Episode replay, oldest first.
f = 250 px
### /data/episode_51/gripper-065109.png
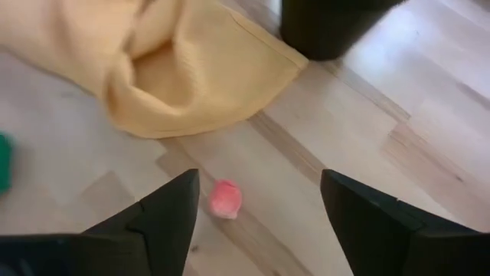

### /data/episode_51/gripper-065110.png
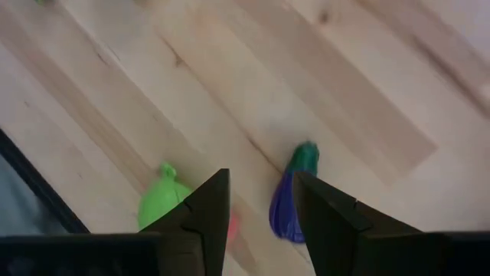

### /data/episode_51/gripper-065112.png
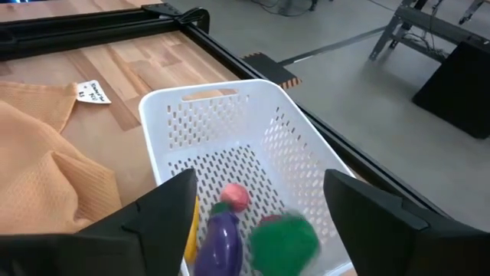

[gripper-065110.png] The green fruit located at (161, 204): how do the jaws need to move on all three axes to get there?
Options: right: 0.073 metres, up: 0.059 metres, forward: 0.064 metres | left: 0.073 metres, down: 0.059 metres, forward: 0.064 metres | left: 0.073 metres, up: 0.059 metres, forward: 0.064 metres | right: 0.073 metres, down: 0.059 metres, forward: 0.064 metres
left: 0.073 metres, down: 0.059 metres, forward: 0.064 metres
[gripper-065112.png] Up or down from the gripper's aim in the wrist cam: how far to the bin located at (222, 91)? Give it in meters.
Up: 0.008 metres
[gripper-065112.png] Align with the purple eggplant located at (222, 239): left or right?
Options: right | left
left
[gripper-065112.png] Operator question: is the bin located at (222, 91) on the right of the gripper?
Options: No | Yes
No
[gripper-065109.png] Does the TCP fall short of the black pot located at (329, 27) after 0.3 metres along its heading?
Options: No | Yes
No
